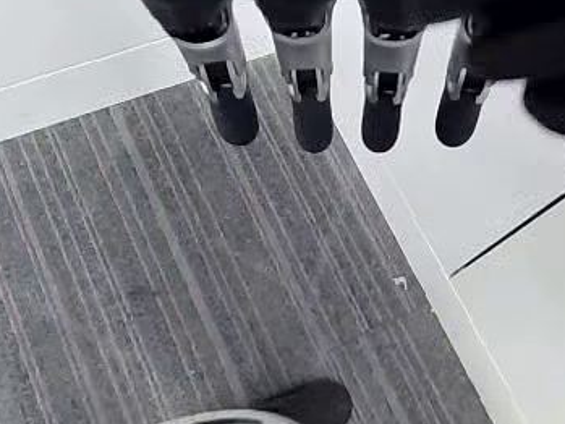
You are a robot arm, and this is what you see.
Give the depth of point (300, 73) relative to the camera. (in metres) Roughly 0.154m.
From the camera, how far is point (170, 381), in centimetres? Roughly 67.5cm.
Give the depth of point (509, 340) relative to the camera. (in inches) Roughly 18.1in.
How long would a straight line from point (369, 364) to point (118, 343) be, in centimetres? Roughly 33.1cm.
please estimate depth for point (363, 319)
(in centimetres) Roughly 68.1cm.
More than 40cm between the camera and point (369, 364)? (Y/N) Y.
